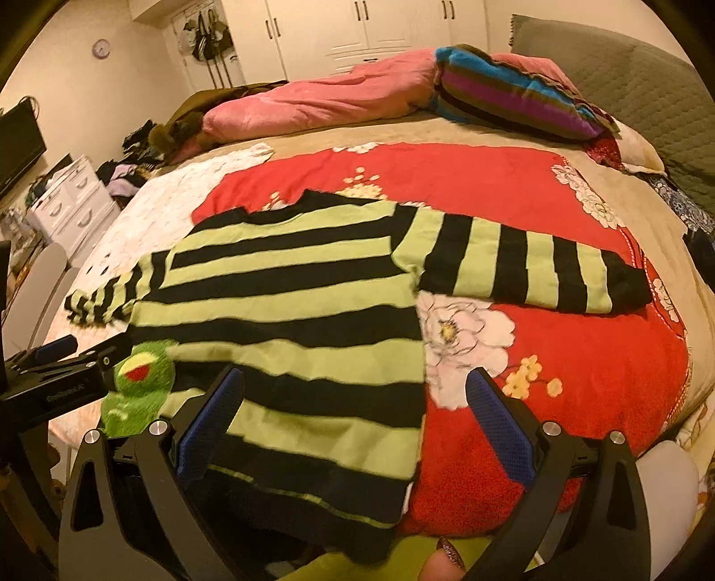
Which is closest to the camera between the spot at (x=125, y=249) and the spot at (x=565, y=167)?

the spot at (x=565, y=167)

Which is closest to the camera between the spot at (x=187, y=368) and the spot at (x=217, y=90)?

the spot at (x=187, y=368)

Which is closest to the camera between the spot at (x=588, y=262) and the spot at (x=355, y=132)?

the spot at (x=588, y=262)

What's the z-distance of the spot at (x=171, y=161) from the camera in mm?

942 mm

